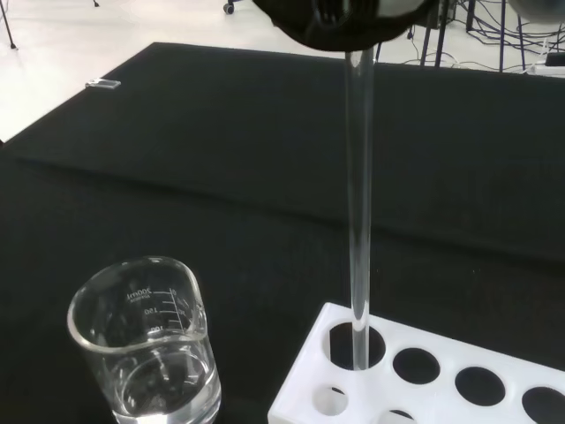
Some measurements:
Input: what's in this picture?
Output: A wrist or gripper camera view of a black-covered table with a glass beaker partly filled with clear liquid, a white rack with round holes, and a clear rod or tube held vertically at one of the holes, with cables and thin legs on the pale floor behind.
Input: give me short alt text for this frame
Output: A clear glass rod or tube held upright over a white rack, next to a beaker of clear liquid on a black surface.
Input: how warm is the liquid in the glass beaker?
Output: Can't tell the liquid's temperature from a photo.
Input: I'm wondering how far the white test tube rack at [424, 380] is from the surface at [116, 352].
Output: 14.5 cm
